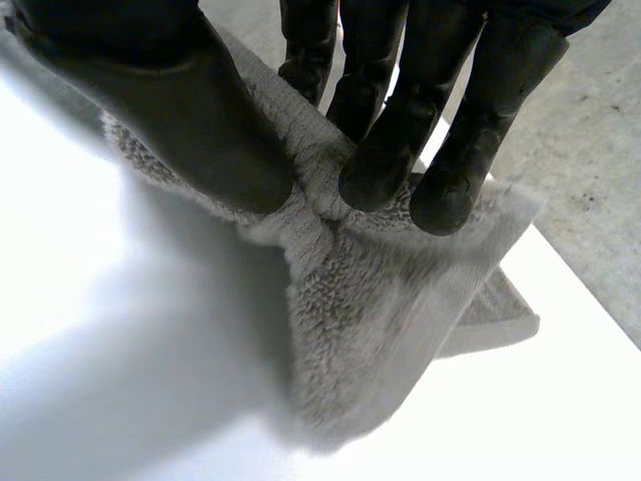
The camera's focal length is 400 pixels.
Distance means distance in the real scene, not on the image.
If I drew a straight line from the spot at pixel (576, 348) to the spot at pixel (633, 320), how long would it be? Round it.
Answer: Best guess: 0.21 meters.
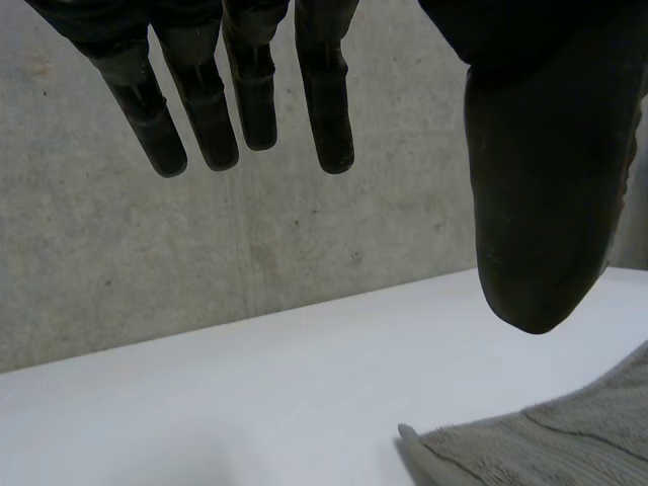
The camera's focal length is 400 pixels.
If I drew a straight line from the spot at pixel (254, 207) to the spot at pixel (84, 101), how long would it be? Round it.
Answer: Best guess: 0.29 meters.
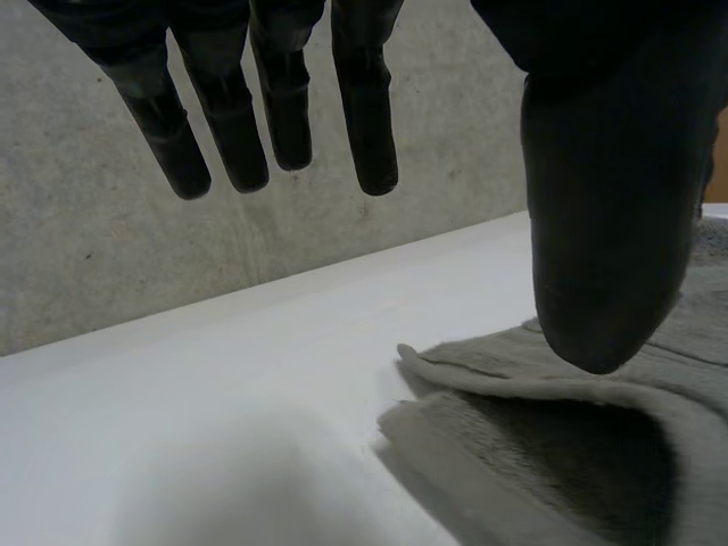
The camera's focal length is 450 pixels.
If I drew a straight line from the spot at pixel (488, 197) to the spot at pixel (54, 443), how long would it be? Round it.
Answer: Best guess: 0.81 meters.
